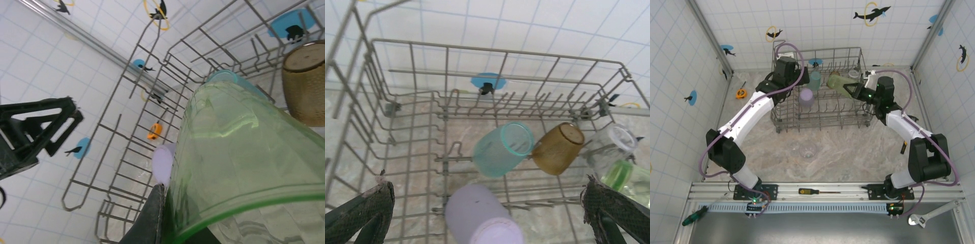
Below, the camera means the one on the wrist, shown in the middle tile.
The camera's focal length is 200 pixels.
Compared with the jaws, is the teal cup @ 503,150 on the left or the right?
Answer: From what I can see, right.
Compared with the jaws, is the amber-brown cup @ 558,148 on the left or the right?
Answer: From what I can see, right.
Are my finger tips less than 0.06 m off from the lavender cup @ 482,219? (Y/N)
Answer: N
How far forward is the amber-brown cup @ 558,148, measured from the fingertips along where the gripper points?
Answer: Roughly 20.6 cm.
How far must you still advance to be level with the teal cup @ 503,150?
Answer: 16.4 cm.
